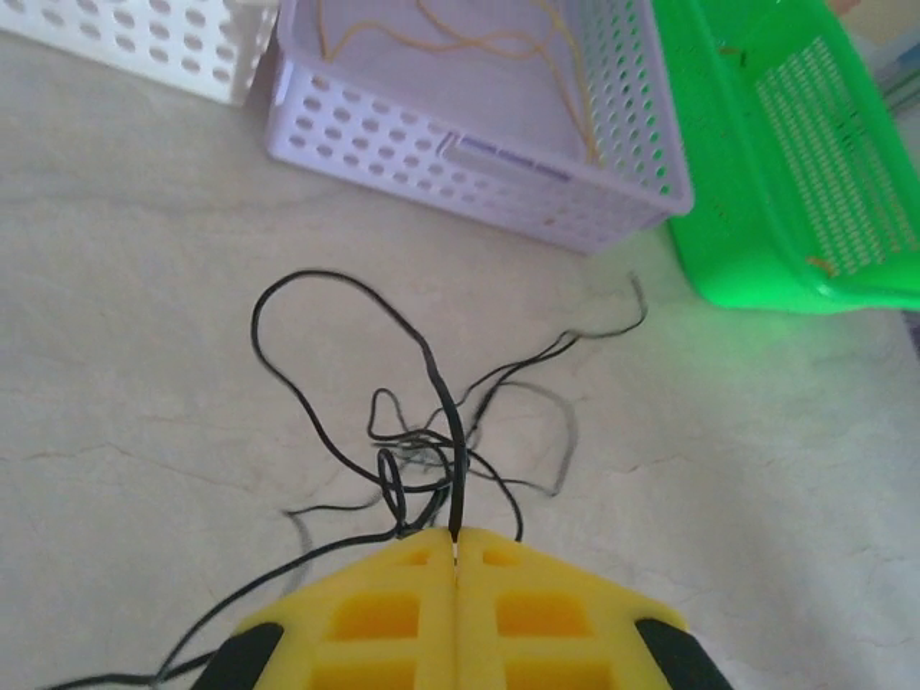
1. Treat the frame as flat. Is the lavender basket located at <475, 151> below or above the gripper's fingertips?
above
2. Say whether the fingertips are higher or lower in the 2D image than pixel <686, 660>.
higher
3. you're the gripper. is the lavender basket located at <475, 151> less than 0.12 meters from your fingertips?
no
